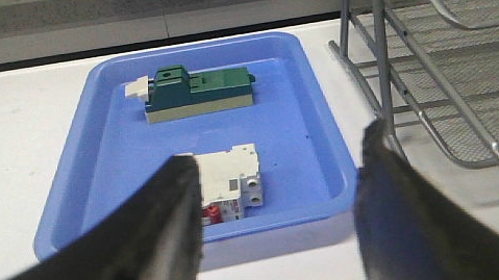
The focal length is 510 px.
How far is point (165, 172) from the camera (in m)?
0.105
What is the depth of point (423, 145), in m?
0.499
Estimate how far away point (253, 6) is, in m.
0.737
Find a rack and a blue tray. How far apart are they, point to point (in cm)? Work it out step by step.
Rack: pixel (482, 21), depth ≈ 36.7 cm
Blue tray: pixel (113, 152), depth ≈ 53.3 cm
Difference in the image plane ≈ 34.1 cm
Depth difference = 53.3 - 36.7 = 16.6 cm
Straight-line distance = sqrt(difference in the image plane^2 + depth difference^2) = sqrt(34.1^2 + 16.6^2) = 37.9 cm
